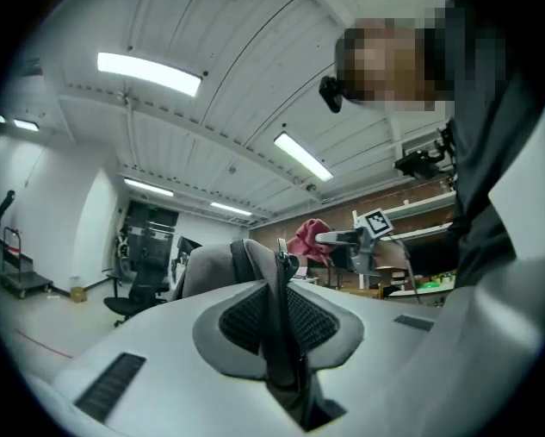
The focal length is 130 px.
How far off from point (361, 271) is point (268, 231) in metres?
4.764

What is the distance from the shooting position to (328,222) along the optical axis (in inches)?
127.59

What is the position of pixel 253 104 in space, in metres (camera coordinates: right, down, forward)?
(-0.245, -1.440, 1.339)

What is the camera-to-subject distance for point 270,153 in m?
2.192

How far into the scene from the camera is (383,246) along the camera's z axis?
24.9 cm

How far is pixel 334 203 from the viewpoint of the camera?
313.7 cm

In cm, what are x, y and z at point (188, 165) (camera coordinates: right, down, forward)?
(-181.3, -114.5, 242.1)

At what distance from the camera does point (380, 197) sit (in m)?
2.362

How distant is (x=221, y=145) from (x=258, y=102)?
0.813m

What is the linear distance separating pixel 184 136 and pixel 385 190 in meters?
4.030

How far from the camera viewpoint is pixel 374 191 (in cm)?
241.9

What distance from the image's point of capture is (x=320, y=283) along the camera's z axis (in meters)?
2.933

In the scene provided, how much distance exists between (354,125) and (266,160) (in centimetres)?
157.5

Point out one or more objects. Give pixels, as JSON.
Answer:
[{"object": "dark strap", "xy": [278, 341]}]

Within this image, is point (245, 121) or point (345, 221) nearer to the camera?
point (245, 121)

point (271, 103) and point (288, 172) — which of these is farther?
point (288, 172)

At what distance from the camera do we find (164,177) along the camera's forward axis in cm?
277.4
